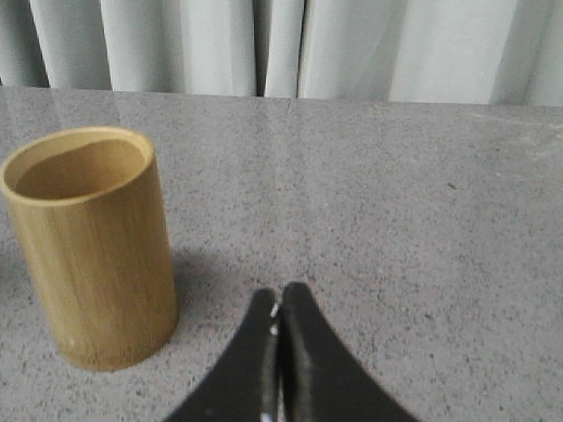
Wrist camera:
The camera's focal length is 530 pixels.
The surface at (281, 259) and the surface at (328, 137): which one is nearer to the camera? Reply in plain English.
Should be the surface at (281, 259).
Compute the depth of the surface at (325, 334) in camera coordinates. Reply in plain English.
I'd say 9.1 centimetres.
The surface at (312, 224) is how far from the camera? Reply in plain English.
Depth: 45.4 centimetres.
